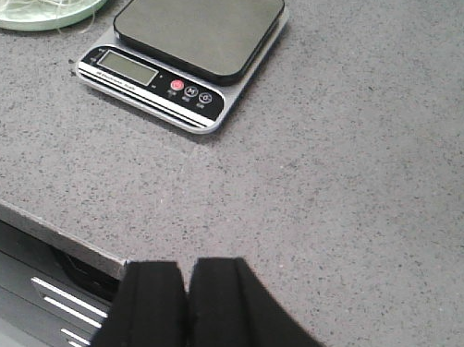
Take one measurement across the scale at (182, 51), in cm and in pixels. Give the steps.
Real size ≈ 14.2 cm
Edge pixels: (128, 4), (248, 81)
Size in the image = √((248 − 128)² + (81 − 4)²) = 143 px
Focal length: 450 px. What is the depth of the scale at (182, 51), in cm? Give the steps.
Depth = focal length × real size ÷ size in the image = 450 × 14.2 ÷ 143 = 44.7 cm
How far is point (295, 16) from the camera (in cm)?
51.5
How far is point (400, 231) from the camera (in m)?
0.37
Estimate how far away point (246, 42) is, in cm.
43.0
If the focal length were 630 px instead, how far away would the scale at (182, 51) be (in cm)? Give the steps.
Depth = focal length × real size ÷ size in the image = 630 × 14.2 ÷ 143 = 62.6 cm
